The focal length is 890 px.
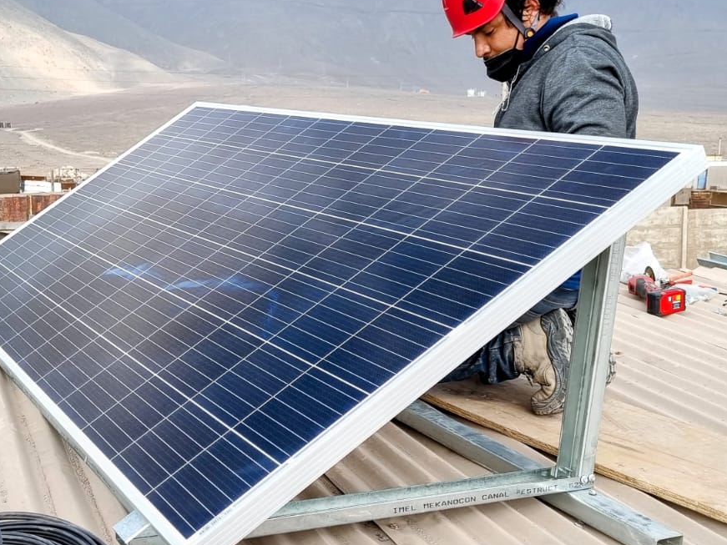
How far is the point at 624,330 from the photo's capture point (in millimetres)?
6981

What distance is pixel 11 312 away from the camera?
4.93 meters

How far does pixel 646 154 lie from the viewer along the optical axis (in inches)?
133

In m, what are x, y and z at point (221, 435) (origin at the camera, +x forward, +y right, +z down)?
(2.91, -0.47, 0.54)

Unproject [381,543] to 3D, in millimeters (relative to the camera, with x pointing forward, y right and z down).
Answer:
(3409, 66, 1037)

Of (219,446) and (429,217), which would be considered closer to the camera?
(219,446)

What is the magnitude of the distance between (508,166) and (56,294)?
99.2 inches

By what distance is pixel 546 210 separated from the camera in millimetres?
3325

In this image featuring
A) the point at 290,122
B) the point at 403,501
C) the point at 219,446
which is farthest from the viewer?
the point at 290,122

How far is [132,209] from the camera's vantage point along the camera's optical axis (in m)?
5.35

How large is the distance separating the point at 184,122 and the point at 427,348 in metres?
4.27

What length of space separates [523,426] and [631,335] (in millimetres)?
2788

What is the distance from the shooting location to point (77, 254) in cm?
507

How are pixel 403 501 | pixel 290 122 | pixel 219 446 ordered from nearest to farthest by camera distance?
pixel 219 446 → pixel 403 501 → pixel 290 122

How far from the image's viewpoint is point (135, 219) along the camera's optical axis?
16.8 feet

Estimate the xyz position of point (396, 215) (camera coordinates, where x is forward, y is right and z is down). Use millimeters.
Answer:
(3736, 133, -236)

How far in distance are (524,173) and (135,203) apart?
2.72 metres

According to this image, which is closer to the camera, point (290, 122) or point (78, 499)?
point (78, 499)

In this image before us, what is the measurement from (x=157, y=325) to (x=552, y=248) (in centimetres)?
168

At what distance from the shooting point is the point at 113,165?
6473 mm

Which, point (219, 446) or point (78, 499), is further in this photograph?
point (78, 499)

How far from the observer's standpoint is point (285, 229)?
401 cm

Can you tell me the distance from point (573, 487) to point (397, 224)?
1268 mm
